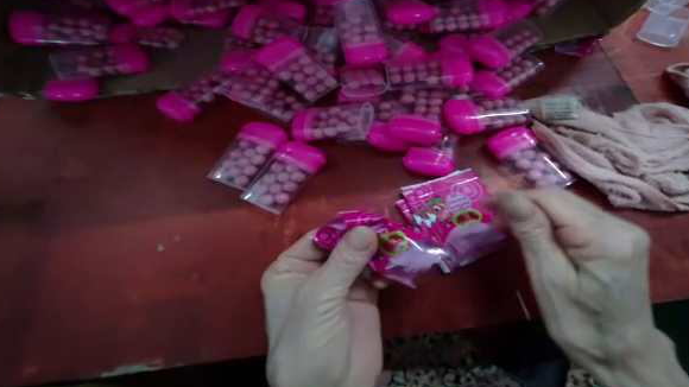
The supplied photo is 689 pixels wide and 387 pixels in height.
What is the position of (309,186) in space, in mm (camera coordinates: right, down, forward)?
(-27, -9, 299)

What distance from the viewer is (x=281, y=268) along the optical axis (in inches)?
9.32

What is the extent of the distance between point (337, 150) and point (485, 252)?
0.481 ft

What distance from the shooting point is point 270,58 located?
0.925ft

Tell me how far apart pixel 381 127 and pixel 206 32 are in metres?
0.224

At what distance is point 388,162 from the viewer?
0.981ft

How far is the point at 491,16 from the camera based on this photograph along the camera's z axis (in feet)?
0.897

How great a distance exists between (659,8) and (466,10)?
0.653 feet

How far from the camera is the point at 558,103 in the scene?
0.871 ft

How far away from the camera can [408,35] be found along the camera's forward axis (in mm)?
303

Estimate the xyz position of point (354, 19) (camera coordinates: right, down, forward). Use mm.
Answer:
(6, -185, 271)

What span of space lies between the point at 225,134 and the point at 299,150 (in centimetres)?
7.3

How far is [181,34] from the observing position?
0.334 m

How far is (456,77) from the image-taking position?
0.262 metres

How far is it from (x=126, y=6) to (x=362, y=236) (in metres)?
0.328

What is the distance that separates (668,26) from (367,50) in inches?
11.42

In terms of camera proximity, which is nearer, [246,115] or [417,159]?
[417,159]

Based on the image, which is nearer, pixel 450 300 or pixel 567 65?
pixel 450 300

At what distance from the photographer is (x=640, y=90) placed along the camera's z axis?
0.947 feet

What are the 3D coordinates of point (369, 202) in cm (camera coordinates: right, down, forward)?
(1.9, 0.8, 29.2)

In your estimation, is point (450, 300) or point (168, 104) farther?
point (168, 104)
